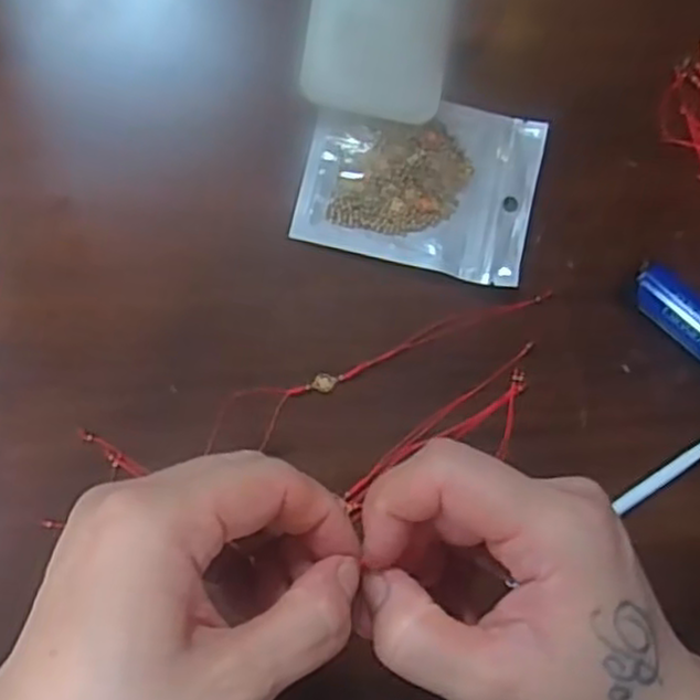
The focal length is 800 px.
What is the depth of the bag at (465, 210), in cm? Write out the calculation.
Opposite edges: (305, 158), (532, 205)
Actual size: about 10.8 cm
Size in pixels = sqrt((532 - 305)^2 + (205 - 158)^2) = 232 px
Distance from the camera = focal length * actual size / size in pixels = 800 * 10.8 / 232 = 37.2 cm
